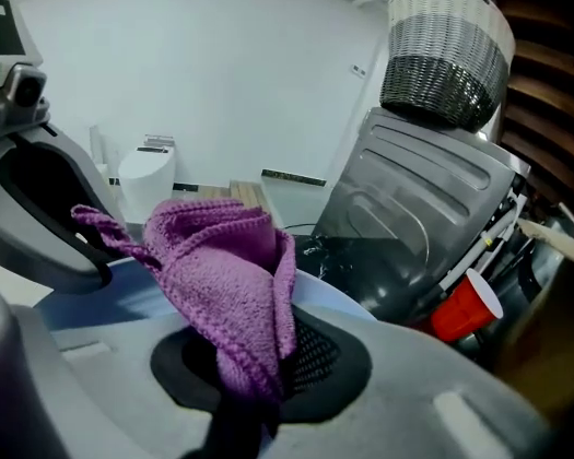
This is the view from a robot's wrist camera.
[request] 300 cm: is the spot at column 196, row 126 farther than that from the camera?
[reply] No.
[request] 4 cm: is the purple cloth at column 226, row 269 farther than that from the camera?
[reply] Yes.
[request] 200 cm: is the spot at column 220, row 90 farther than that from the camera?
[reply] No.
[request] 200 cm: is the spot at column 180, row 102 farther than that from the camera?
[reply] No.
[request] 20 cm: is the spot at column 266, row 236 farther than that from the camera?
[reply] No.
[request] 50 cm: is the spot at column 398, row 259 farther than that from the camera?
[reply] No.
